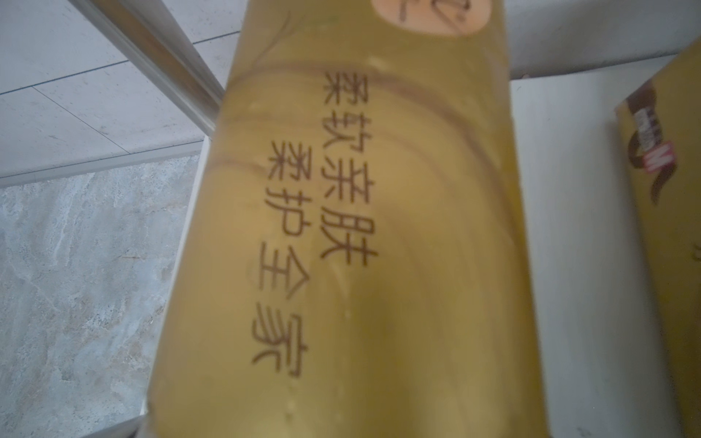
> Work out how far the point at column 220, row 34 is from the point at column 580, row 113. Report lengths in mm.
237mm
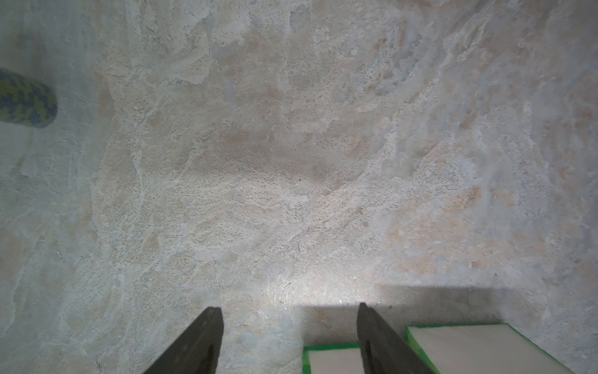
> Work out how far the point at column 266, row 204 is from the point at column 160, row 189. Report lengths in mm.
99mm
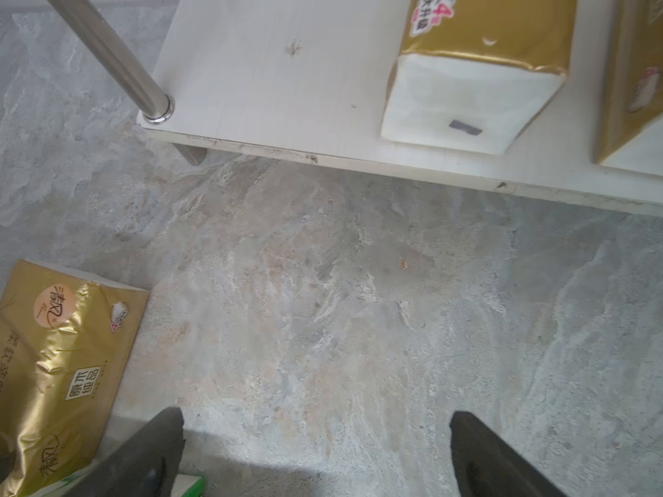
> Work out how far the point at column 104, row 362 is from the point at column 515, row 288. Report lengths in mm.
372mm
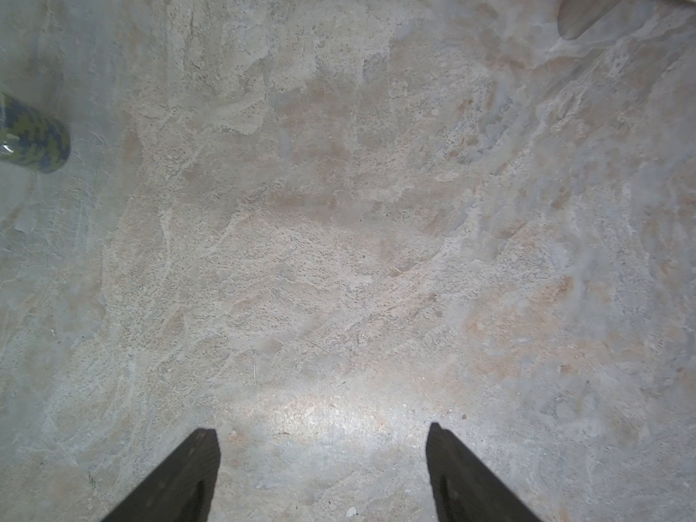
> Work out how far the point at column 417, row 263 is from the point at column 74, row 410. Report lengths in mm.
286mm
